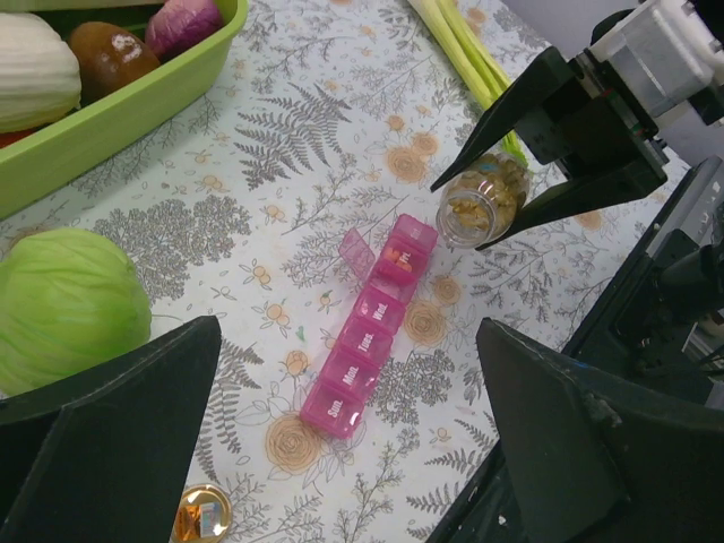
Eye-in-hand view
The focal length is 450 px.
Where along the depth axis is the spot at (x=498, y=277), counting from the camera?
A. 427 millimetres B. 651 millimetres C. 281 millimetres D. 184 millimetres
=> A.
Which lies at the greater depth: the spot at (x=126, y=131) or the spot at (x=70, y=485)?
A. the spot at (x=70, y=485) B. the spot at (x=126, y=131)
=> B.
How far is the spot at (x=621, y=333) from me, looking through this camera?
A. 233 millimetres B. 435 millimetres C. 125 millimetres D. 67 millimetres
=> B.
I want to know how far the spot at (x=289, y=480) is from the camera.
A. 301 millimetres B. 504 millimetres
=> A.
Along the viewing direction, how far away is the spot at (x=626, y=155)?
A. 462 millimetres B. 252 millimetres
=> B.
